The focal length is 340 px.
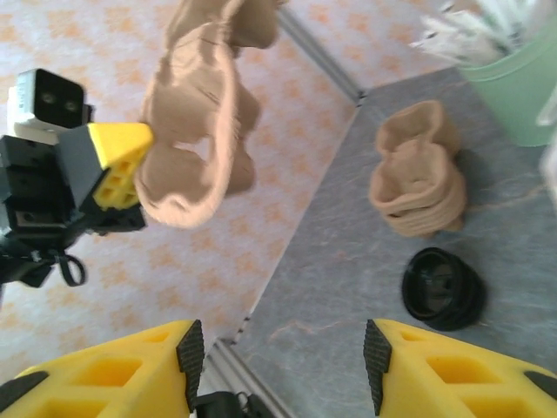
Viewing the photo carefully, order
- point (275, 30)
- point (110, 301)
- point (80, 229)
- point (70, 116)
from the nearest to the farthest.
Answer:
point (275, 30)
point (80, 229)
point (70, 116)
point (110, 301)

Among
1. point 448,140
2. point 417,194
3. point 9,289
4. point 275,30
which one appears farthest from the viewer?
point 9,289

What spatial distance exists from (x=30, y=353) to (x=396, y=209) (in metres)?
0.688

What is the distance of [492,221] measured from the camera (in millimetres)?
452

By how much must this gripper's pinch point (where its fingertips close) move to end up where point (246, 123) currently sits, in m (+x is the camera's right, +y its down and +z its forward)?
(-0.022, -0.086, 0.116)

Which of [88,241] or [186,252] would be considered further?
[186,252]

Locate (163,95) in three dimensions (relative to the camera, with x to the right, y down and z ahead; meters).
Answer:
(-0.082, -0.076, 0.233)

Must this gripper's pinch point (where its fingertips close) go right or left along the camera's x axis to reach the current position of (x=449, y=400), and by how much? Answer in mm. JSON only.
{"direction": "right", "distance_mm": 27}

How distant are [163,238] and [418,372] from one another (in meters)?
0.716

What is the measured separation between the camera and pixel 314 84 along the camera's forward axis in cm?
88.5

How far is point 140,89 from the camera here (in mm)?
673

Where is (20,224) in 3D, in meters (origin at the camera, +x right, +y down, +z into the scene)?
(-0.170, 0.012, 0.218)

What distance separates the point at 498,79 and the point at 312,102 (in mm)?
536

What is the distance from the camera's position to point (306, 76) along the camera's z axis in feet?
2.854

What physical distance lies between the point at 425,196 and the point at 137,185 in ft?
1.079

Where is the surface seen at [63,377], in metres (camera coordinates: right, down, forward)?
(-0.040, 0.031, 0.061)

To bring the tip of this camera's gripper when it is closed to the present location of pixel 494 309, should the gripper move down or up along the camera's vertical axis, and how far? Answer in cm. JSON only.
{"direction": "down", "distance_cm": 8.6}

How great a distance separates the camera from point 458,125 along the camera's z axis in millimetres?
583

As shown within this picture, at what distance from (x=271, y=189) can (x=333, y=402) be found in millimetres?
494

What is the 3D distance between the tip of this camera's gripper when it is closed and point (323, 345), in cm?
50.9

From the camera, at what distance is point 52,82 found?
262mm

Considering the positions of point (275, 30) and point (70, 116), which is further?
point (70, 116)

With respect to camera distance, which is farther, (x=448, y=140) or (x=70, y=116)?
(x=448, y=140)

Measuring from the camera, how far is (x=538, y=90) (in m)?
0.393

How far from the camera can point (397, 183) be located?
0.501m

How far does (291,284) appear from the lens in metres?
0.703

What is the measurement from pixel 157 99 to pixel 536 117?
44.8 centimetres
